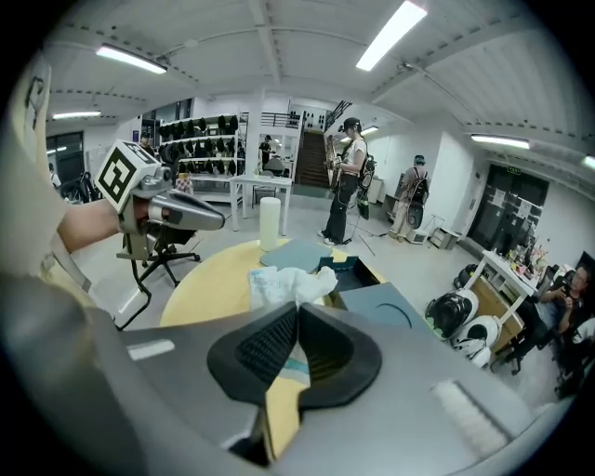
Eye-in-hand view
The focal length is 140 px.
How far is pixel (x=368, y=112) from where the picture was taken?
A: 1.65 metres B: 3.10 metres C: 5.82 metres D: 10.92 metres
B
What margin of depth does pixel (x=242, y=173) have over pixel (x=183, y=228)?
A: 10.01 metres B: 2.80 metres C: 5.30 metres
B
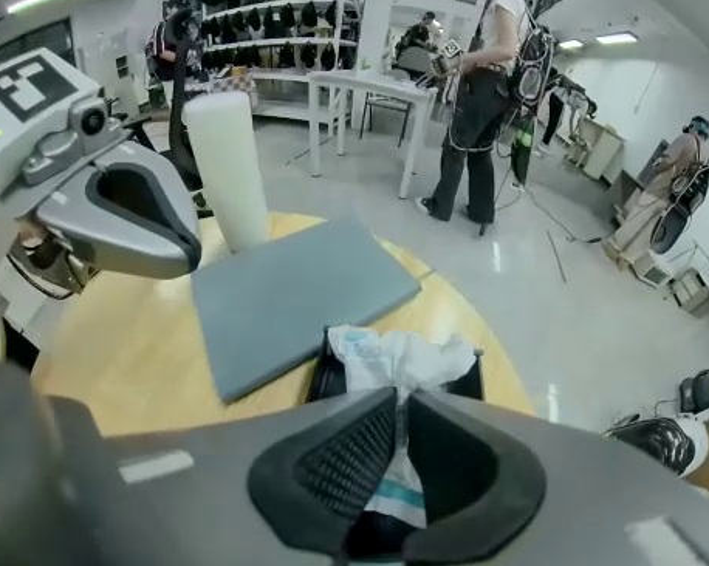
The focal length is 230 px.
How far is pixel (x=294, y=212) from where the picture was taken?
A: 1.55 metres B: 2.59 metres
A
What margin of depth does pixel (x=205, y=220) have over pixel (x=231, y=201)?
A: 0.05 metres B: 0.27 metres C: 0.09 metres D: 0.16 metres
C
